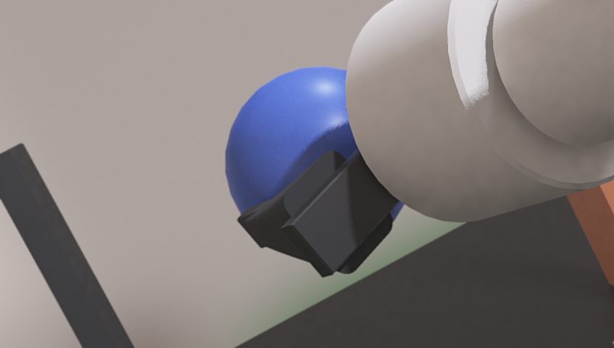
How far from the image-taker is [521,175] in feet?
0.908

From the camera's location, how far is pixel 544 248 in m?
4.109

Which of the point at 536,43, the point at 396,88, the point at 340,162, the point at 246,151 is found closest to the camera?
the point at 536,43

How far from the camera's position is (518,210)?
15.601 ft

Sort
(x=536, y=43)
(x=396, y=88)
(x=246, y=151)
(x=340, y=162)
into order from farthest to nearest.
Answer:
(x=246, y=151)
(x=340, y=162)
(x=396, y=88)
(x=536, y=43)

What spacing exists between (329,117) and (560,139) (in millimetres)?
97

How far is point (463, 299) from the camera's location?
4.011 metres

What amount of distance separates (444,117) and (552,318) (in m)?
3.238

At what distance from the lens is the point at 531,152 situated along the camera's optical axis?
27.6cm

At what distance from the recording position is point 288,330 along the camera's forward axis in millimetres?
4737

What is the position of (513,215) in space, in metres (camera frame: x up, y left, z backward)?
(-0.153, -0.762, -4.720)

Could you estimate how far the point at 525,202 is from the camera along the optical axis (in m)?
0.295

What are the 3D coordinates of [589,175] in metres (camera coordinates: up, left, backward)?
(0.000, -0.062, -0.283)

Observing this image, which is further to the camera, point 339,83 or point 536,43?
point 339,83

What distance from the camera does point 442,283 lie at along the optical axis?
4.320 metres

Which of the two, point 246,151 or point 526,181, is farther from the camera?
point 246,151

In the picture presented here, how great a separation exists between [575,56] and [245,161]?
0.135 meters

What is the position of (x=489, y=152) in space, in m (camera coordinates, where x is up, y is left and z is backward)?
(0.005, -0.039, -0.275)

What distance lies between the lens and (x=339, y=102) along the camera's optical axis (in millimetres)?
362

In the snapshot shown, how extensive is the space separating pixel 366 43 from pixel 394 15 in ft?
0.037

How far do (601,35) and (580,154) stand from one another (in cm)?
4.4

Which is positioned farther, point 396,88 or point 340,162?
point 340,162
